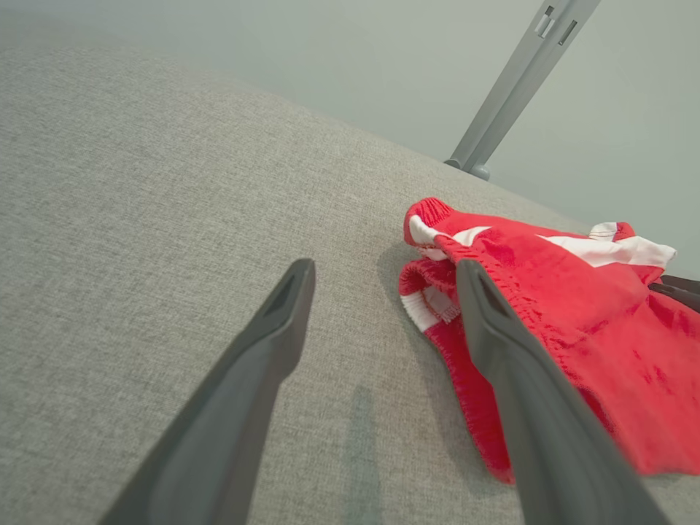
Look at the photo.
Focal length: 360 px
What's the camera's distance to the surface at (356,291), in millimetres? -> 186 millimetres.
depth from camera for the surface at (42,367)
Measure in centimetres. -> 12.8 centimetres.
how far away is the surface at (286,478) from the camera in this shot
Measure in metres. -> 0.128 metres.
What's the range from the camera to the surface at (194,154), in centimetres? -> 21.8 centimetres.
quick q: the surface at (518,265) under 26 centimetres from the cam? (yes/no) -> Yes.
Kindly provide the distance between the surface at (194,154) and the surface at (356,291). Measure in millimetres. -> 131 millimetres.
